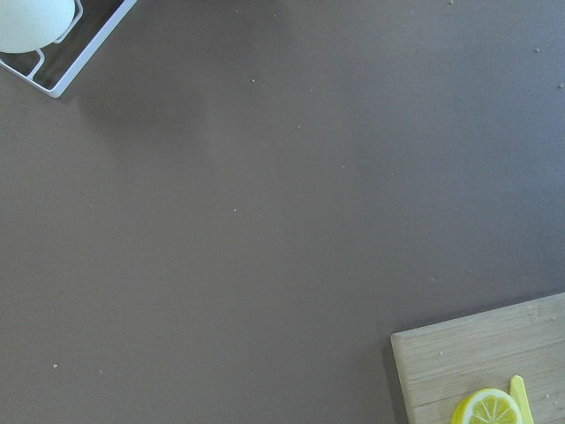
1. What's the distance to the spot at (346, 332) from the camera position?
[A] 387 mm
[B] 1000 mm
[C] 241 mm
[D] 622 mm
A
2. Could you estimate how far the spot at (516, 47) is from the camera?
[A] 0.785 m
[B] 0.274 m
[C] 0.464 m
C
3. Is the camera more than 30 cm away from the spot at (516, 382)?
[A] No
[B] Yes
B
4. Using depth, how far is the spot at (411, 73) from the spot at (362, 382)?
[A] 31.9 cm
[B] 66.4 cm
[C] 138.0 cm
A
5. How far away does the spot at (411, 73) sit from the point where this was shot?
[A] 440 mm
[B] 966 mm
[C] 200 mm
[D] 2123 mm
A
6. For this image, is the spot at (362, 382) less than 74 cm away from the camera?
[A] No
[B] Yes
B
